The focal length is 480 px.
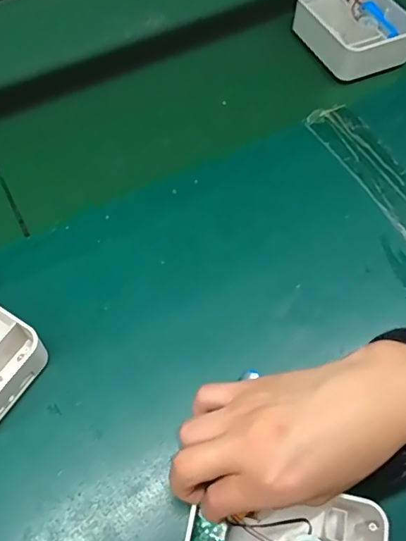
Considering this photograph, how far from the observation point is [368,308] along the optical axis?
439mm

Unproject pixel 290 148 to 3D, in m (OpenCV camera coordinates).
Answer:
(0.089, -0.125, 0.517)

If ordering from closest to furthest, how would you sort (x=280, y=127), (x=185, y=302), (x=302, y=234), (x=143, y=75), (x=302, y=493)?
(x=302, y=493)
(x=185, y=302)
(x=302, y=234)
(x=280, y=127)
(x=143, y=75)

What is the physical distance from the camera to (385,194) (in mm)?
498

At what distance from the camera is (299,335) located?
0.43 m

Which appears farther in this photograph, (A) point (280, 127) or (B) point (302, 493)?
(A) point (280, 127)

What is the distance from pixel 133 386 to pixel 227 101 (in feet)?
1.19

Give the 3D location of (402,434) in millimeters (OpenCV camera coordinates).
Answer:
(111, 92, 267)

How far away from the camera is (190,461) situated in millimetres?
277

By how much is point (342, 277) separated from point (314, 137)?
16.7cm

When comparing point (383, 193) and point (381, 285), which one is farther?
point (383, 193)

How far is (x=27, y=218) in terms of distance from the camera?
477 millimetres

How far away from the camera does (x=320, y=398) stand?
0.28 meters

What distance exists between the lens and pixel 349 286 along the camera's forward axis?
0.45 m

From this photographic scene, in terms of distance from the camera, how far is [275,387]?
11.48 inches

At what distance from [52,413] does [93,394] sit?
0.04m

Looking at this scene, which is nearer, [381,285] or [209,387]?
[209,387]

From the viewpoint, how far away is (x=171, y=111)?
57.8 centimetres

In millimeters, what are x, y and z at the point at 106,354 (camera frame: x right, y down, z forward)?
(-81, 71, 393)

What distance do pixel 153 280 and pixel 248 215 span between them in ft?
0.38

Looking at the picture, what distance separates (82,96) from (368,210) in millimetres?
348

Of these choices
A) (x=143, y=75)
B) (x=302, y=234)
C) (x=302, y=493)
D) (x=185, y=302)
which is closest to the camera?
(x=302, y=493)

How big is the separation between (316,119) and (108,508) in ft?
1.44
